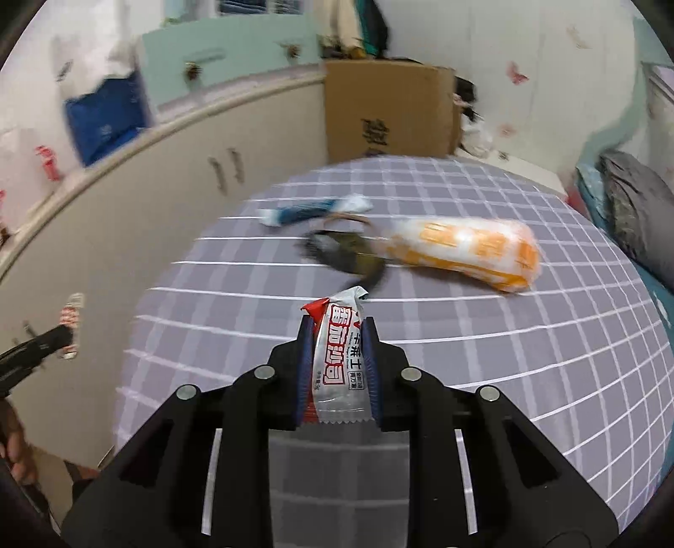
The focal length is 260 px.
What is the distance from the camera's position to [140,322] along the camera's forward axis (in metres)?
0.170

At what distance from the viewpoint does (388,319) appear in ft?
0.552

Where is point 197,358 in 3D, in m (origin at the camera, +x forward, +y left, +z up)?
(0.149, 0.096, -0.068)

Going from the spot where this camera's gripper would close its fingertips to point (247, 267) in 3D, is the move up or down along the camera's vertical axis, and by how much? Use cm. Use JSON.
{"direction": "up", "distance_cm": 2.9}

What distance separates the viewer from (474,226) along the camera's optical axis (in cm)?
16.4

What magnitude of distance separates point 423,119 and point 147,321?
0.914 metres

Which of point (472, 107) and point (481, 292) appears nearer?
point (481, 292)

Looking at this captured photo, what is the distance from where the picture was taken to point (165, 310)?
17.8 centimetres

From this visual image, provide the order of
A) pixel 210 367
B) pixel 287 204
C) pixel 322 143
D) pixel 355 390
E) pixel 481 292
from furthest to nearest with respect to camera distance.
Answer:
pixel 322 143, pixel 287 204, pixel 481 292, pixel 210 367, pixel 355 390

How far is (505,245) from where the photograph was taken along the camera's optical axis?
0.155m

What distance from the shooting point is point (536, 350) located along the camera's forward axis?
136mm

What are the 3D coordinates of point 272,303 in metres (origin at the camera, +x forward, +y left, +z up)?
(0.182, 0.047, -0.032)

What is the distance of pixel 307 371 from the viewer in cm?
8.4

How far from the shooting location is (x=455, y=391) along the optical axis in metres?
0.071

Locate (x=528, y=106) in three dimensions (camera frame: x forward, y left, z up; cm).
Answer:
(94.2, -104.1, 83.1)

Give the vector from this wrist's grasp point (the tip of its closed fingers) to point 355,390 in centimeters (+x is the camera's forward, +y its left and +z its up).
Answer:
(-3.4, -0.6, -1.6)

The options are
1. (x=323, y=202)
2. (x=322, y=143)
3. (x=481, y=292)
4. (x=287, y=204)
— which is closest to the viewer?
(x=481, y=292)

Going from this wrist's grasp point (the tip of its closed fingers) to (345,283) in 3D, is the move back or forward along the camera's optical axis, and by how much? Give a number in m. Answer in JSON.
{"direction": "forward", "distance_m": 0.063}

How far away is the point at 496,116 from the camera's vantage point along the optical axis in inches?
43.14

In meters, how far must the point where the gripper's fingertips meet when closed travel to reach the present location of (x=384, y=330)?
0.045

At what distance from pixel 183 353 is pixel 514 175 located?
4.519 feet

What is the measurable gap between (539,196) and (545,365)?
26.3 centimetres

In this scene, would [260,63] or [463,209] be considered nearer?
[463,209]

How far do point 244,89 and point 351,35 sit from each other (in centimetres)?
53.6

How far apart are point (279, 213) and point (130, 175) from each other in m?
0.498

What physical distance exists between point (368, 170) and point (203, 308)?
0.835ft
